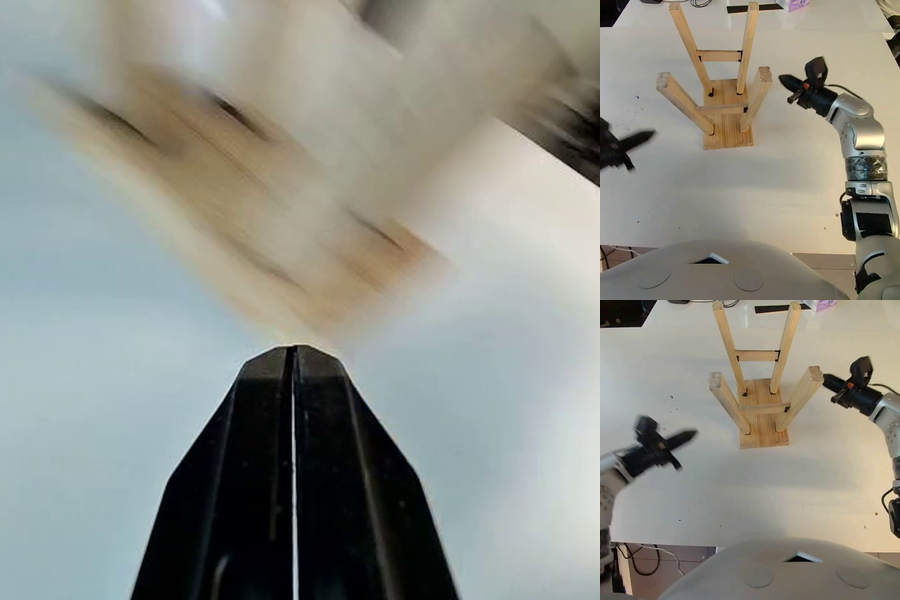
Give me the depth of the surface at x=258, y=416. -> 2.6 inches from the camera.
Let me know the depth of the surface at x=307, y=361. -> It's roughly 3.2 inches from the lens.
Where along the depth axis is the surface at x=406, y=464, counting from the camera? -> It's 2.5 inches away.
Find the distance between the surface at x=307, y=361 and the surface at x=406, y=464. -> Around 1.1 inches.
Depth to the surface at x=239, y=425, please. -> 2.6 inches from the camera.
